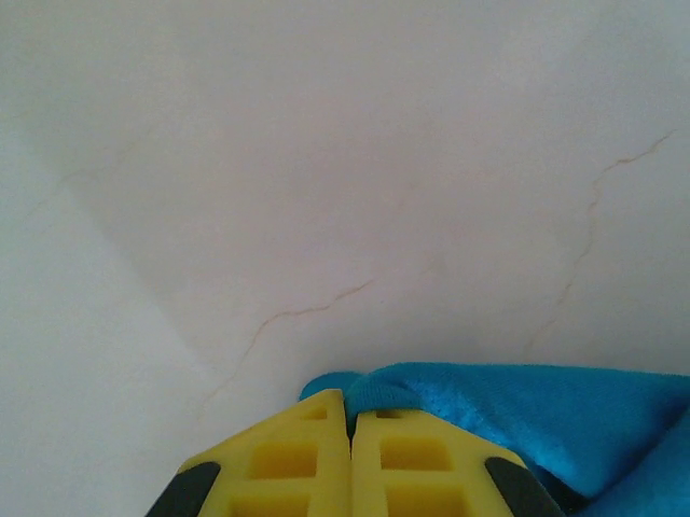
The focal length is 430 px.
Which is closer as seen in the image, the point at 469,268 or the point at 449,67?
the point at 469,268

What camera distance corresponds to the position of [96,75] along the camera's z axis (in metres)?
0.273

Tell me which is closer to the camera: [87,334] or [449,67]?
[87,334]

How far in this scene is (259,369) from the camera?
0.243 m

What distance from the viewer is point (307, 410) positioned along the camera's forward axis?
83 mm

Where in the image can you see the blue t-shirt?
[495, 405]

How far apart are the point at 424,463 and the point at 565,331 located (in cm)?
22.1

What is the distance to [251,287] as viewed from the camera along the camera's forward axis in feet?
0.827

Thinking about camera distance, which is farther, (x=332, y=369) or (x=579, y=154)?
(x=579, y=154)

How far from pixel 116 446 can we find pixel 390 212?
20.6 centimetres

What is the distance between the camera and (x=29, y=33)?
0.906ft

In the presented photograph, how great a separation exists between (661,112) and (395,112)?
187 millimetres

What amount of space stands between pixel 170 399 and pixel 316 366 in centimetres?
8.4

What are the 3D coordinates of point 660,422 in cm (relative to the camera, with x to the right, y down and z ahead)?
(12.5, 6.5, 16.6)

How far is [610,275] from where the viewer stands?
0.871 ft

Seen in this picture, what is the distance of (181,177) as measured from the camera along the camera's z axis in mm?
263

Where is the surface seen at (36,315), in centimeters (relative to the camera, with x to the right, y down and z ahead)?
(-17.9, 3.3, 24.2)

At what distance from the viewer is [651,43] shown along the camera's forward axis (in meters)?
0.301
